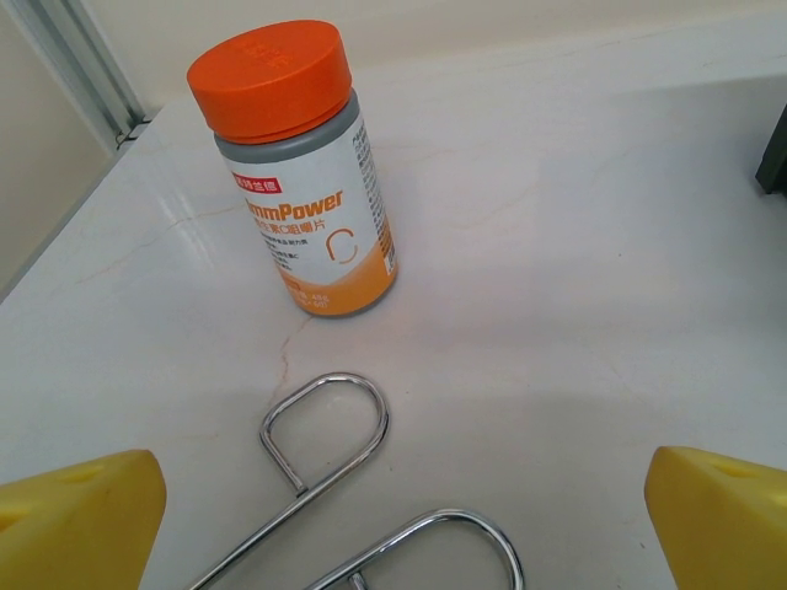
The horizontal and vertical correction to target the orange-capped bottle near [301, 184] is 3.4 cm to the left and 3.4 cm up.
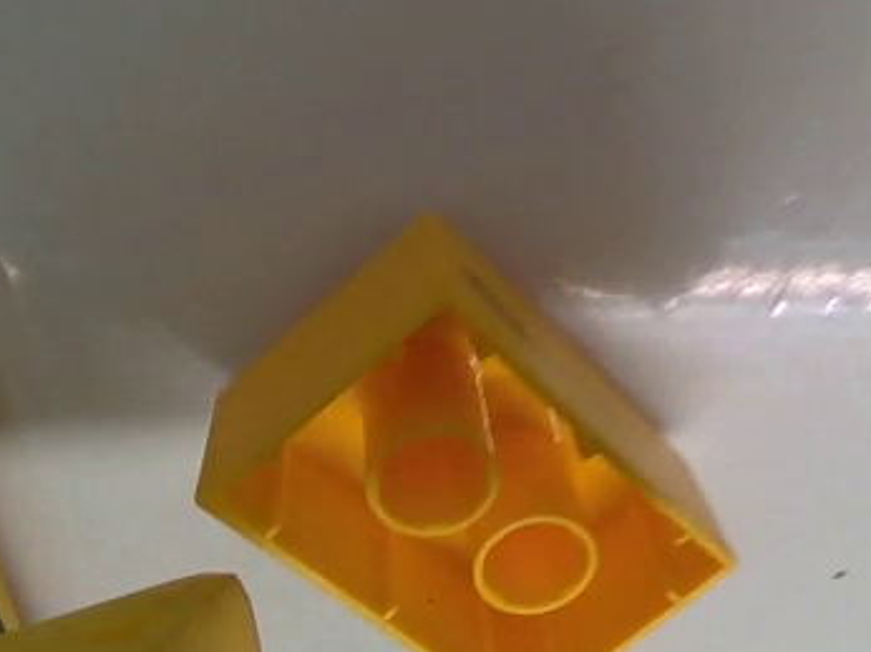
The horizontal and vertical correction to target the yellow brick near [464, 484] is 1.1 cm to the left and 1.1 cm up.
